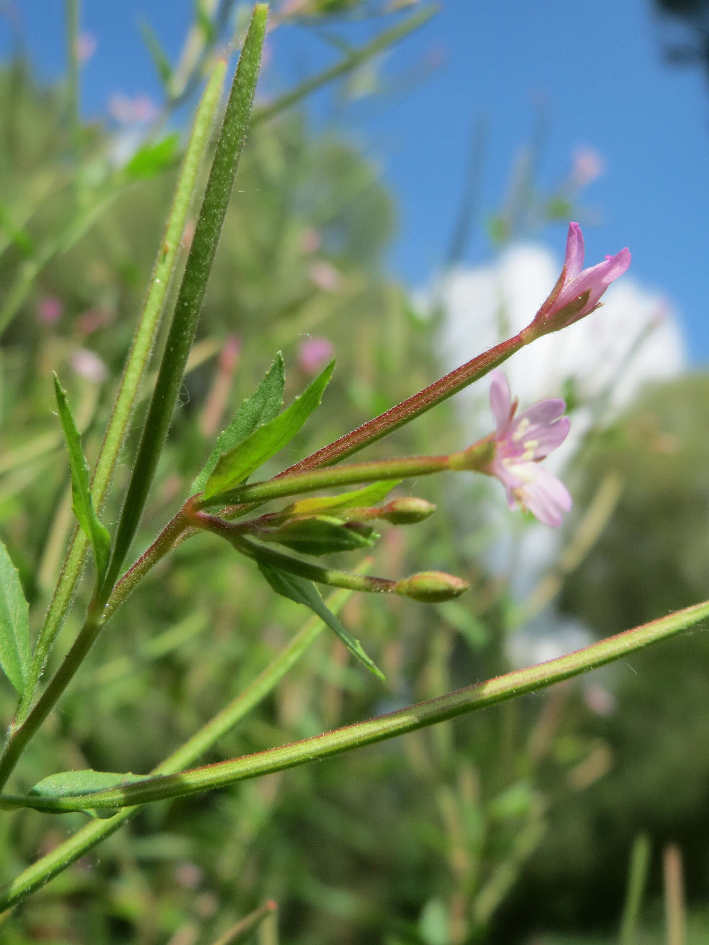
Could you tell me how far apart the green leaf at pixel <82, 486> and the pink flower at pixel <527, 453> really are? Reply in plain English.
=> Straight line: 29 millimetres.
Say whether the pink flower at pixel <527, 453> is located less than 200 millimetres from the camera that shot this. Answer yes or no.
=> Yes
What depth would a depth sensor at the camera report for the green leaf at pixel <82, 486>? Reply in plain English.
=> Depth: 74 millimetres.
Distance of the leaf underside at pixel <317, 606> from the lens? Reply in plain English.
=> I'd say 77 millimetres.
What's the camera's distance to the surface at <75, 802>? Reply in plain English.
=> That's 77 millimetres.
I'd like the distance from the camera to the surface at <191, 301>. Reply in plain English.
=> Roughly 70 millimetres from the viewpoint.
